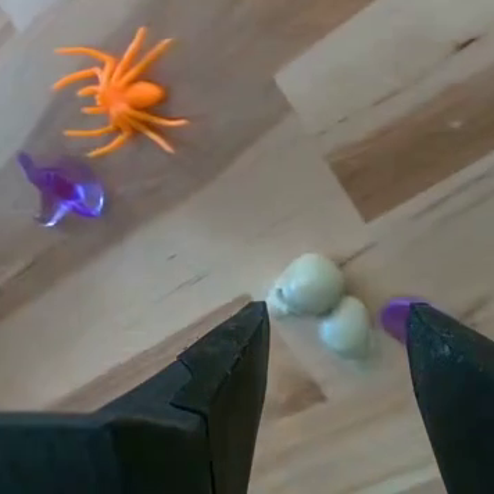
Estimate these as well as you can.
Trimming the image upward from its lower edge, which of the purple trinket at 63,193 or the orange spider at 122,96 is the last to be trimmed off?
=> the orange spider
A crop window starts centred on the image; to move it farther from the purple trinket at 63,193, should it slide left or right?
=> right
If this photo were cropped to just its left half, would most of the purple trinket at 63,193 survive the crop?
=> yes
